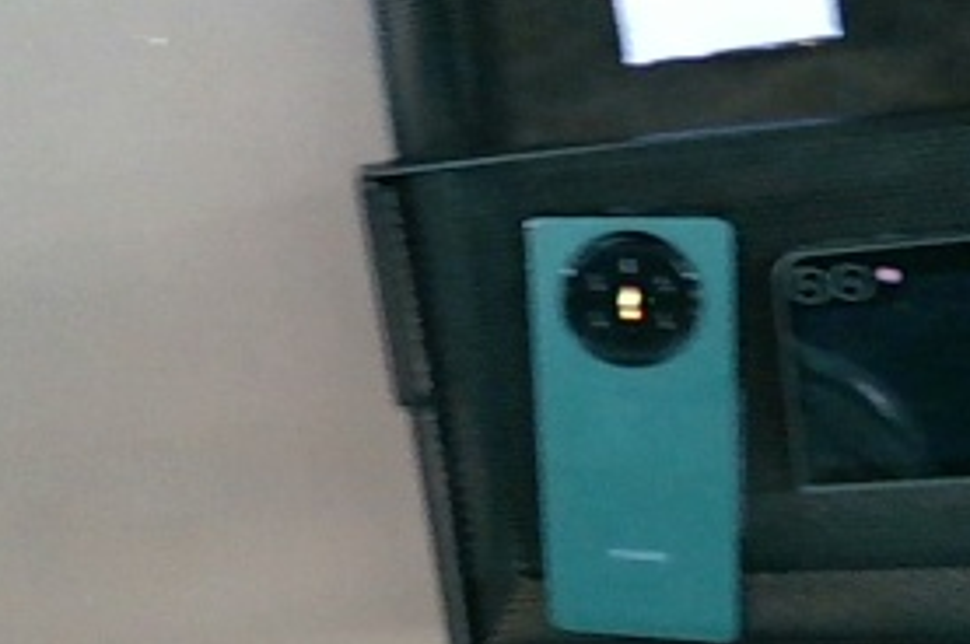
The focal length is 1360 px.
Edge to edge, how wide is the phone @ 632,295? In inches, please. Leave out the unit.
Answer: 2.8
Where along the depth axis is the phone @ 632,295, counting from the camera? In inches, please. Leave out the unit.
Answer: 17.9
